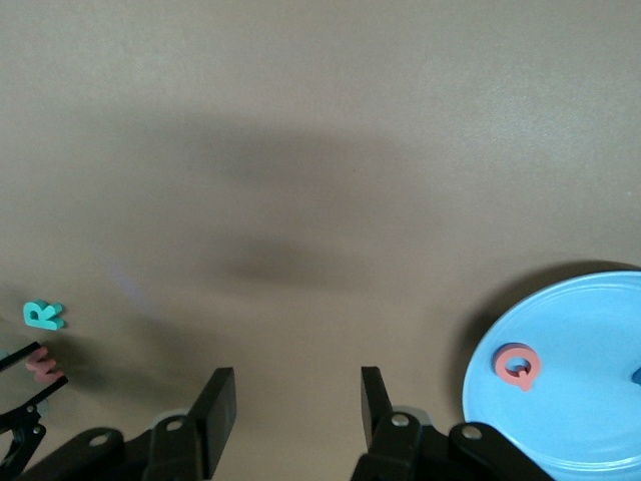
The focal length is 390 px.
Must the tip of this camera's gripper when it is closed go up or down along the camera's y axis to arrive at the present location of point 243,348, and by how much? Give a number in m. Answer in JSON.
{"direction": "down", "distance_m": 0.033}

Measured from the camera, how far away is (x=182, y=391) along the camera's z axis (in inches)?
14.28

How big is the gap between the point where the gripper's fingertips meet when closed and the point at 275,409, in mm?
212

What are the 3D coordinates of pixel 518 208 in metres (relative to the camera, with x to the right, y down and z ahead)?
(0.138, -0.023, 0.272)

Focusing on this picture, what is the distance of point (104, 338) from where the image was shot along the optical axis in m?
0.361

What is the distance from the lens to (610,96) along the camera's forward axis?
24.4 cm

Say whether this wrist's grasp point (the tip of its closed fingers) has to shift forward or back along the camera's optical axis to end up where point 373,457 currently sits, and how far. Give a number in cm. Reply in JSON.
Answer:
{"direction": "back", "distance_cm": 7.2}

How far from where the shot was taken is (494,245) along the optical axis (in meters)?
0.281

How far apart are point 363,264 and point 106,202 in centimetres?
21.8

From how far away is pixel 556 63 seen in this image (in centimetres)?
24.4

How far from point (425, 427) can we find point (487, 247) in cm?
19.6

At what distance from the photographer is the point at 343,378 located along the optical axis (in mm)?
332

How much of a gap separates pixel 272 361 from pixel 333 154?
0.184 m

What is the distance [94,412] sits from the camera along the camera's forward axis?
388 millimetres

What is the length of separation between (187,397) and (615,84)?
41.6cm

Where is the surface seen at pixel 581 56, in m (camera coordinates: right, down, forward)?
(0.162, -0.116, 0.241)

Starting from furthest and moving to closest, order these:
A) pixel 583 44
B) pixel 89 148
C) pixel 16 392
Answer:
pixel 16 392 > pixel 89 148 > pixel 583 44

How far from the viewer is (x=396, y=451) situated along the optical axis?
0.097 m

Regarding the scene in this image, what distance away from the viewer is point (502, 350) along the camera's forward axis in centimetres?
29.5

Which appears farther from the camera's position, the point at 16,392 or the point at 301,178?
the point at 16,392

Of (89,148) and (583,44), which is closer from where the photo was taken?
(583,44)

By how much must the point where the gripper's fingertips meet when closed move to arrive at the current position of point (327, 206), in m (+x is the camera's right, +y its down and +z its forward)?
(0.014, -0.086, 0.129)

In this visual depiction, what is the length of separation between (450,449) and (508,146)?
218 millimetres

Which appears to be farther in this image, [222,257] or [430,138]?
[222,257]

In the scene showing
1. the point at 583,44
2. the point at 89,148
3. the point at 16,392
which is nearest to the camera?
the point at 583,44

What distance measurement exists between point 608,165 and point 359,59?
0.594ft

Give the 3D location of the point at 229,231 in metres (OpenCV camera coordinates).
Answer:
(-0.074, -0.008, 0.311)
